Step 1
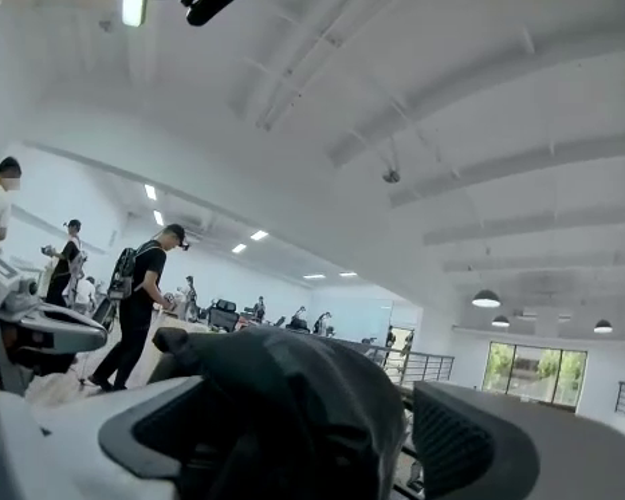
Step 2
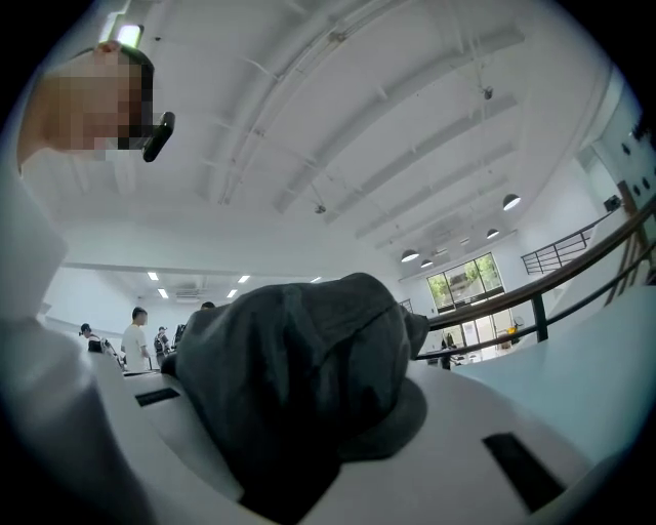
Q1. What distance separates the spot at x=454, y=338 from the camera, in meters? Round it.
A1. 5.0 m

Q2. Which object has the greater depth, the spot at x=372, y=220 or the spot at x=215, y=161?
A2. the spot at x=372, y=220

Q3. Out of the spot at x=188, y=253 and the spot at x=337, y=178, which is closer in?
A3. the spot at x=188, y=253

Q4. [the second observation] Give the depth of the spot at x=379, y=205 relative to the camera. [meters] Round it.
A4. 3.9 m

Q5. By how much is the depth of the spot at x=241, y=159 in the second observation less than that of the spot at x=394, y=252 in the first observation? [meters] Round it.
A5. 2.2 m

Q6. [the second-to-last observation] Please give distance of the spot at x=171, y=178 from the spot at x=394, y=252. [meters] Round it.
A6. 3.8 m

